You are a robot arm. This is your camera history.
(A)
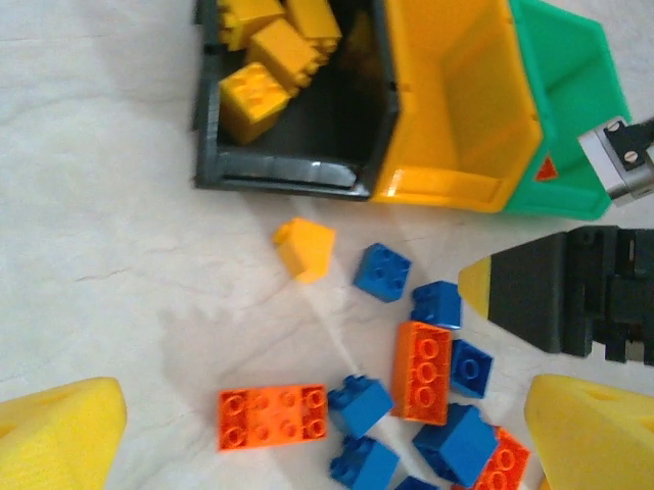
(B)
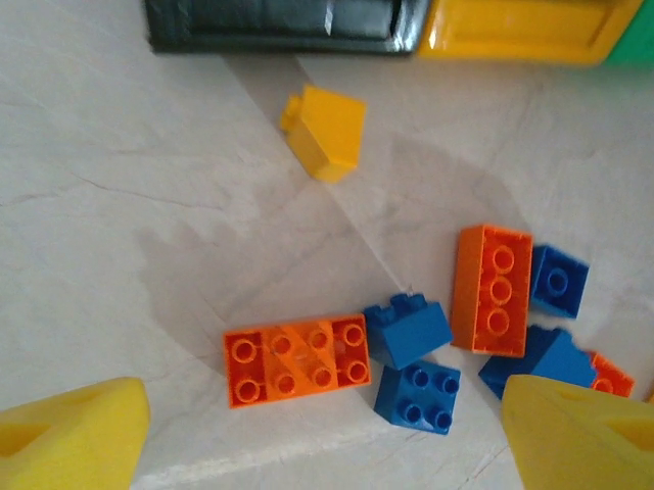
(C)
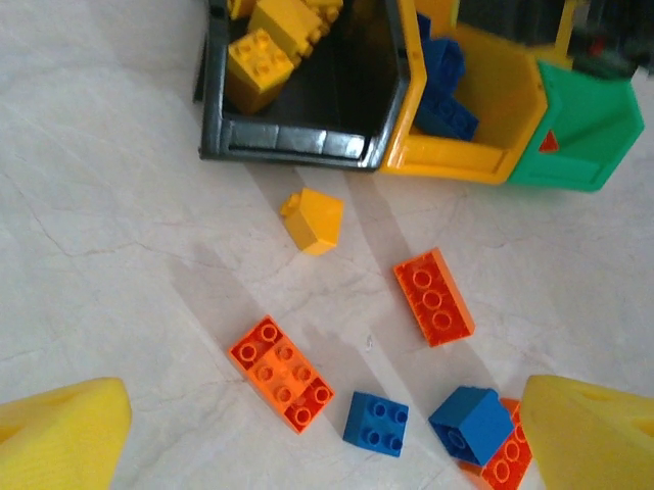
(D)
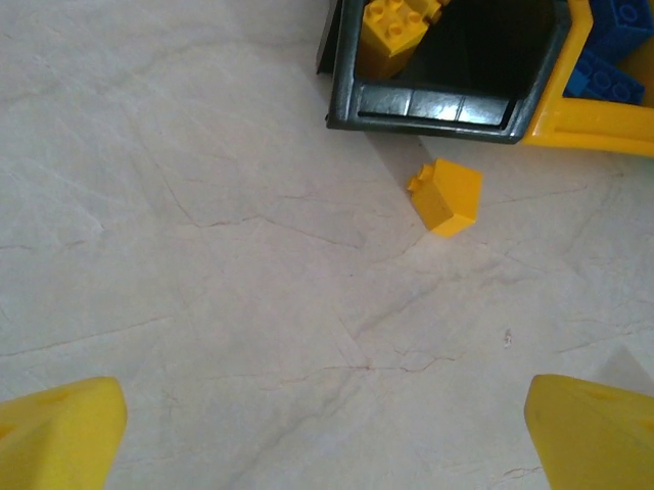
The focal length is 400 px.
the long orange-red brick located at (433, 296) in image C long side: 0.063m
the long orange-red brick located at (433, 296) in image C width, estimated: 0.035m
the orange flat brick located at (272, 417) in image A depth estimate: 0.226m
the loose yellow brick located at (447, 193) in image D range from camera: 0.219m
